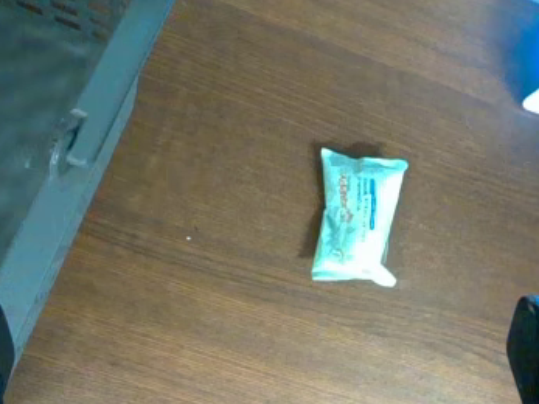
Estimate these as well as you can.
Could you estimate how far the packet at 364,179 is from the fingertips of the gripper? (in meters) Number only.

0.408

